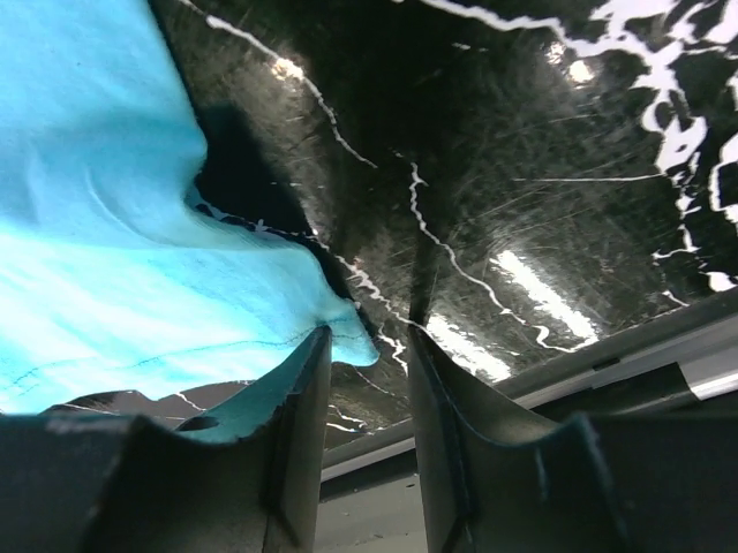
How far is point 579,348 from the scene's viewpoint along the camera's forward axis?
149 mm

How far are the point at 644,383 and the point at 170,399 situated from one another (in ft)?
0.629

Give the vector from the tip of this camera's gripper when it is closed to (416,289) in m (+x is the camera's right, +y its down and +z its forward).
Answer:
(0.015, -0.017, -0.015)

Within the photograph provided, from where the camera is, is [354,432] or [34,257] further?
[354,432]

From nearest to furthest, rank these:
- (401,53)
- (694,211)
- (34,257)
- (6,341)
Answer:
(401,53) < (694,211) < (34,257) < (6,341)

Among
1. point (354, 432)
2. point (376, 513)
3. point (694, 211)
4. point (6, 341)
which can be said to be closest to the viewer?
point (694, 211)

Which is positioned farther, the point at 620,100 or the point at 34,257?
the point at 34,257

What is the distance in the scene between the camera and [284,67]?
9.1cm

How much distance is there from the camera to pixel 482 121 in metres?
0.096

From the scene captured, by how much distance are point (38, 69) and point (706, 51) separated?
0.131 metres

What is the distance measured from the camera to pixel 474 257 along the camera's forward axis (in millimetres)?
123

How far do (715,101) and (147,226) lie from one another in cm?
12.0

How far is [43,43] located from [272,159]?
0.049 metres

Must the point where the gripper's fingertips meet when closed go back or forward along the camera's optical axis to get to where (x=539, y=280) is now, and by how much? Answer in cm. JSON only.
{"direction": "back", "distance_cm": 2.2}

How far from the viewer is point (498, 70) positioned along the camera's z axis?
0.088 m

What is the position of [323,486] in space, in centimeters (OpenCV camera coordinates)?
(-3.0, 12.1, 26.5)

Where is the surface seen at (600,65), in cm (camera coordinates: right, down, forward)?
(4.3, -4.2, 8.6)

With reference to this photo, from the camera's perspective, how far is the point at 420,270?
0.128 m

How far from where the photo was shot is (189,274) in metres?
0.129

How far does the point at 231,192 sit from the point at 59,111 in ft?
0.130

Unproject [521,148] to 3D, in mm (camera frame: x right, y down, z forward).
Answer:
(33, -29, 99)

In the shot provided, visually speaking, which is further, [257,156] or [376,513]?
[376,513]

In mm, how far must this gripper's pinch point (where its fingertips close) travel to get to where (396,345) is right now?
11

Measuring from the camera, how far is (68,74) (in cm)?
9.3

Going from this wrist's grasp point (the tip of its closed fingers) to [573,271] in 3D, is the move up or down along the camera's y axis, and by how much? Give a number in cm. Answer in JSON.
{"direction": "up", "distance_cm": 2.2}

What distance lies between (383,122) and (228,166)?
39 mm

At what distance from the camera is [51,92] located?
0.313 ft
